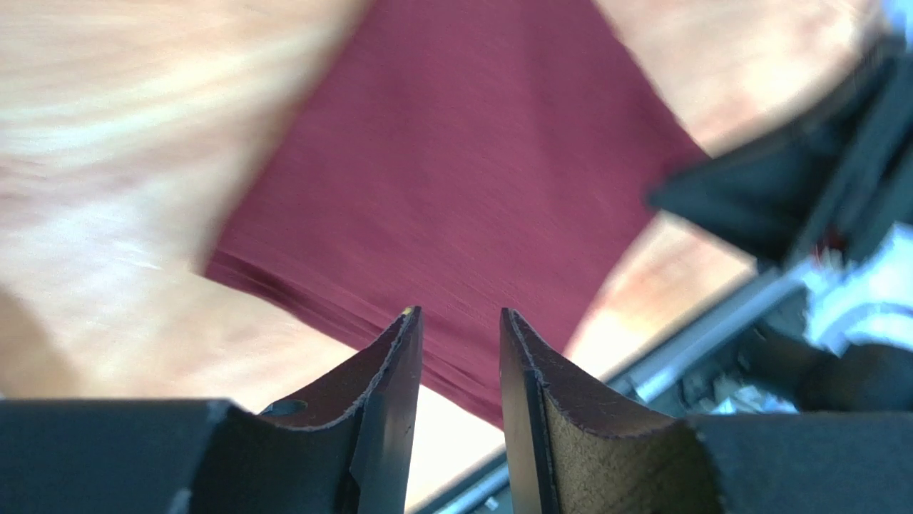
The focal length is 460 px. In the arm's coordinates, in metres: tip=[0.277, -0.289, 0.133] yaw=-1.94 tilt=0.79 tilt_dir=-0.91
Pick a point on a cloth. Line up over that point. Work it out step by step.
Cloth: at (486, 136)
Spot straight below the gripper: (359, 251)
Gap right in the picture ≈ 0.079 m
Gap up in the picture ≈ 0.064 m
Picture right, in the arm's axes = (cos(yaw), sin(yaw)) = (cos(-1.94), sin(-1.94)) = (-0.361, -0.933)
Picture up, in the arm's axes = (-sin(yaw), cos(yaw)) = (0.933, -0.361)
Move = gap right · picture right + gap up · picture up = 0.079 · (-0.361, -0.933) + 0.064 · (0.933, -0.361) = (0.031, -0.097) m
Goal = tip + move = (0.277, -0.289) + (0.031, -0.097) = (0.308, -0.386) m
Length of the move = √(0.031² + (-0.097)²) = 0.102 m
Lined up to begin with (within 0.02 m)? 0.102 ≥ 0.02, so no
